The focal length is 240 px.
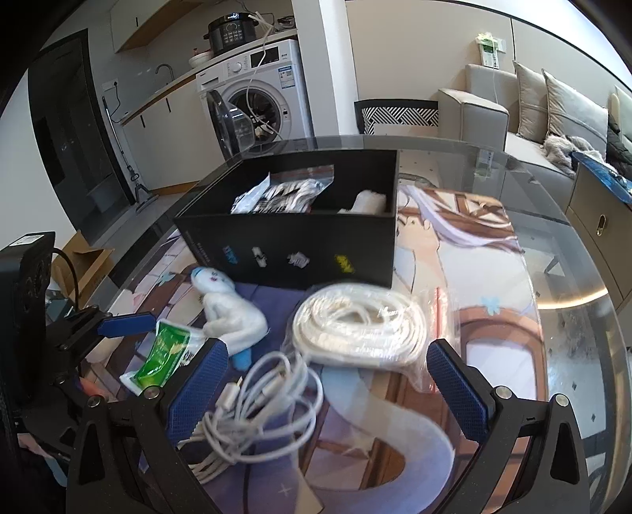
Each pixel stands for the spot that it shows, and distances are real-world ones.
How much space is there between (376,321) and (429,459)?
0.092m

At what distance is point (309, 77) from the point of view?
830 mm

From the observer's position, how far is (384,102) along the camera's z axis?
122.5cm

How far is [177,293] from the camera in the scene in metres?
0.215

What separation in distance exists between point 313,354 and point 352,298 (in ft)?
0.145

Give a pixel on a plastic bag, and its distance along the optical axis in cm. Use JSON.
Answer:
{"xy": [284, 194], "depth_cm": 20.2}

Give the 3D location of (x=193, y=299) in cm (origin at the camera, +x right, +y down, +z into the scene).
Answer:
(-12.8, 2.4, 20.5)

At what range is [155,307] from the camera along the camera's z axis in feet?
0.673

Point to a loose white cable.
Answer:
[261,399]

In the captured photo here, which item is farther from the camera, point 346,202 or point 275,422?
point 346,202

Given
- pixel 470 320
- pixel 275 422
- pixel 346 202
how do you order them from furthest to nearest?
pixel 346 202
pixel 470 320
pixel 275 422

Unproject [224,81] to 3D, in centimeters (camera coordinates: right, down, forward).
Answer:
(-52.7, -97.6, 85.3)

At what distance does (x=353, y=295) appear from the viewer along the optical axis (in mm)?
156

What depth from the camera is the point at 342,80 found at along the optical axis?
0.936 metres

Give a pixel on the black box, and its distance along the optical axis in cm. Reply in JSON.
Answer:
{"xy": [300, 245], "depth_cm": 15.6}

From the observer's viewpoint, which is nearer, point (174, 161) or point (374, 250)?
point (374, 250)

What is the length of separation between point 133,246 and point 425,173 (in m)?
0.506

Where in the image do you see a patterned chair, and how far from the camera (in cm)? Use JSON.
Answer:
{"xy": [399, 115], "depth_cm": 125.7}

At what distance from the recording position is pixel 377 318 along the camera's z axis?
14.6cm

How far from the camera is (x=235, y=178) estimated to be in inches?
9.32

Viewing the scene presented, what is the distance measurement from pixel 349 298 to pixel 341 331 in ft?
0.081
